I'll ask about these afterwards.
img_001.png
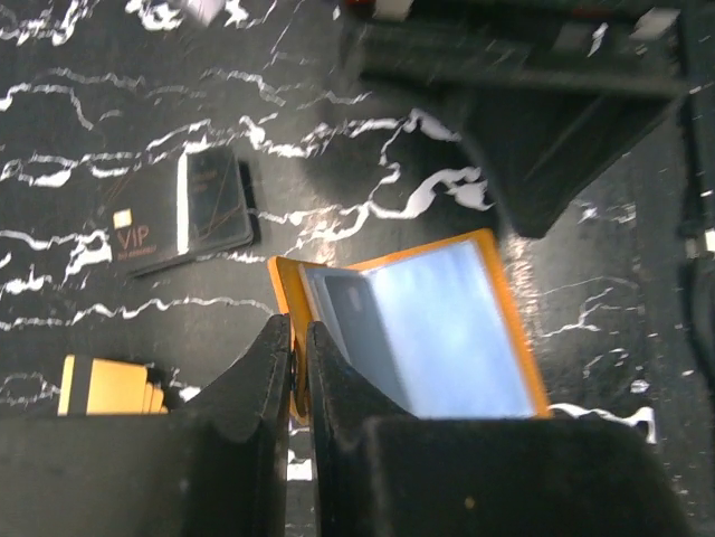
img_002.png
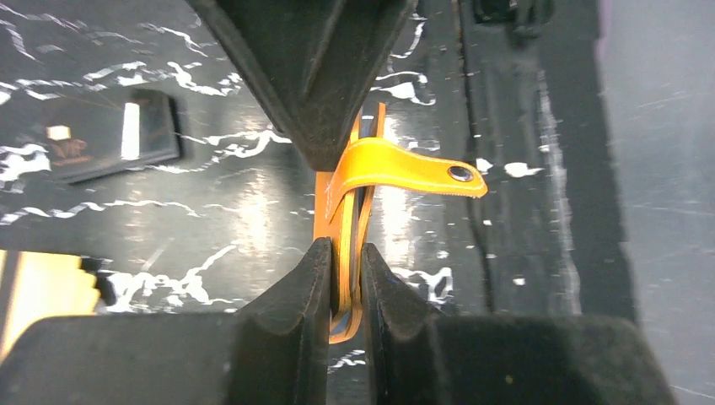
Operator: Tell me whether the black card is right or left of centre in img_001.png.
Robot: left
